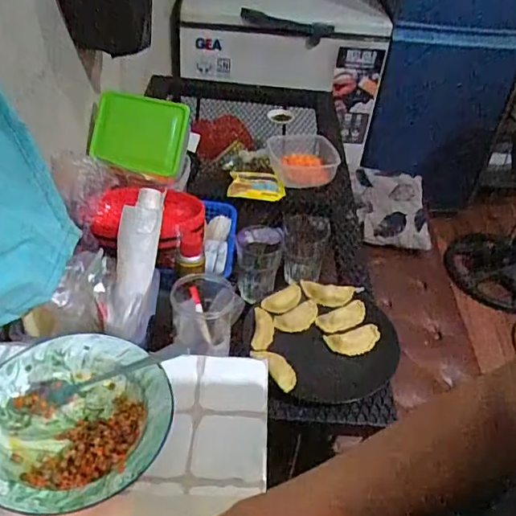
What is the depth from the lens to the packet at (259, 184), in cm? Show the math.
Opposite edges: (228, 185), (285, 191)
Actual size across the line of sight ≈ 13.5 cm
Size in pixels = √((285 - 228)² + (191 - 185)²) = 57 px
Focal length ≈ 530 px
Distance = focal length · actual size / size in pixels = 530 · 13.5 / 57 = 125.5 cm
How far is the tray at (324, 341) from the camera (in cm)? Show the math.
Opposite edges: (249, 341), (399, 341)
Actual size across the line of sight ≈ 26.0 cm
Size in pixels = 399 - 249 = 150 px
Distance = focal length · actual size / size in pixels = 530 · 26.0 / 150 = 91.9 cm
